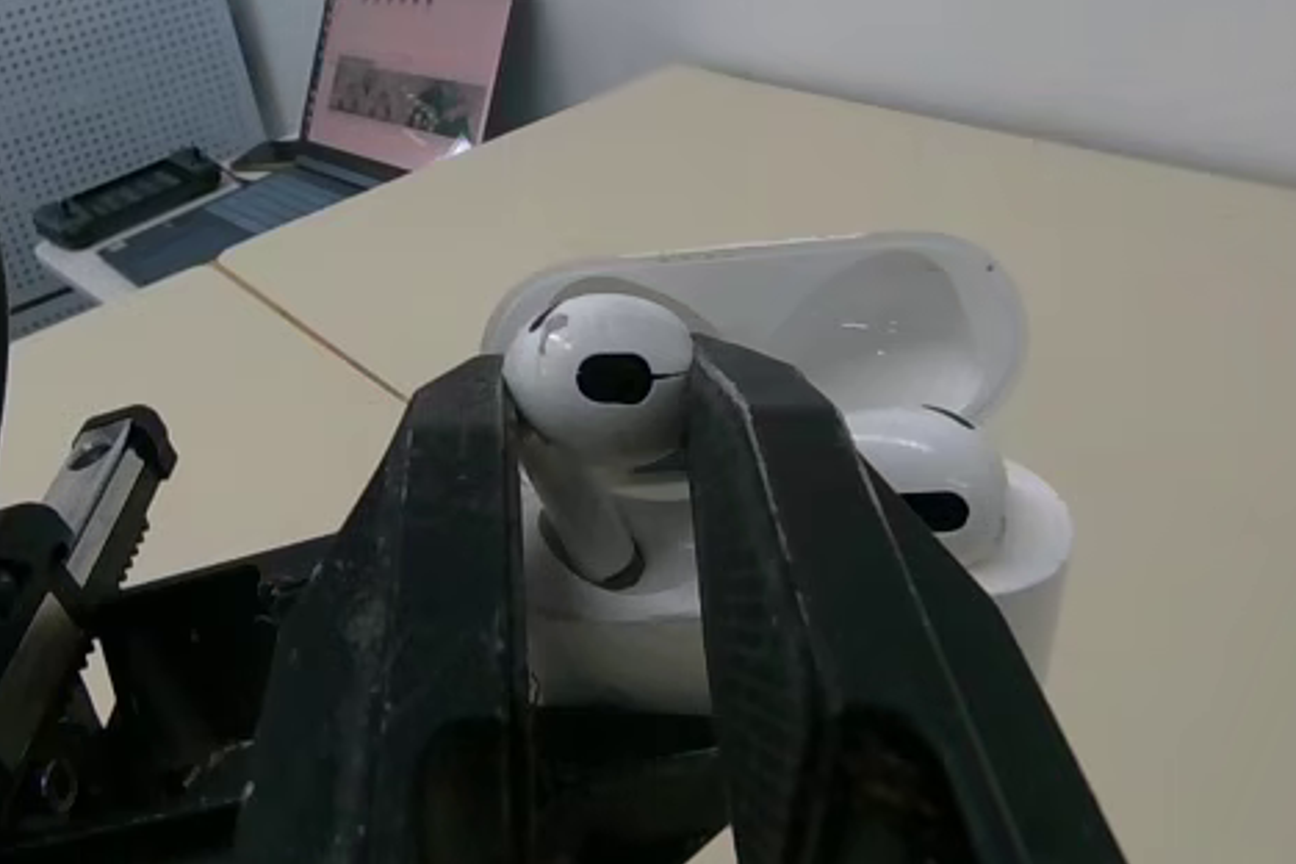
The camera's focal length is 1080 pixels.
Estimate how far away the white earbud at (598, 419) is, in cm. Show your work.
Real size ~ 2.7 cm
Endpoints: (598, 294), (598, 582)
Size in the image = 582 - 294 = 288 px
Distance = focal length * real size / size in the image = 1080 * 2.7 / 288 = 10.1 cm
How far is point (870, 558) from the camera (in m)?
0.066
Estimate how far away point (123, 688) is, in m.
0.137
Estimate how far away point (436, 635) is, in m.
0.062
